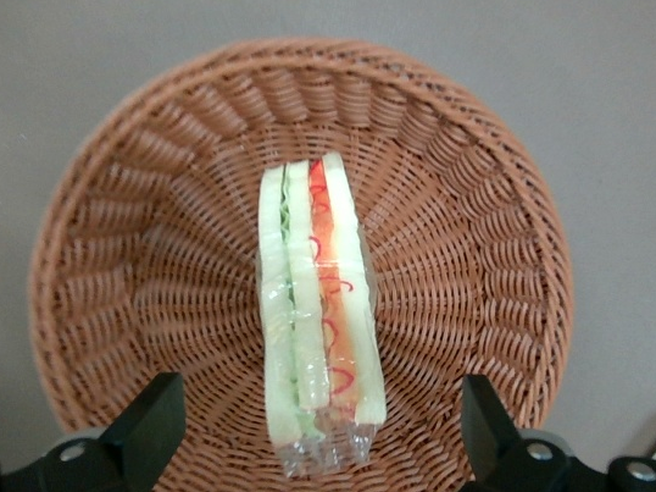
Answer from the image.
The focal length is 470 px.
The basket located at (481, 211) lies to the gripper's right.
The range from the camera to the basket located at (481, 211) is 29 cm.
In the tool frame, the up-or-down offset from the tool line to the basket located at (481, 211) is 4 cm up.
The approach depth from the fingertips to the sandwich located at (316, 315) is about 4 cm.
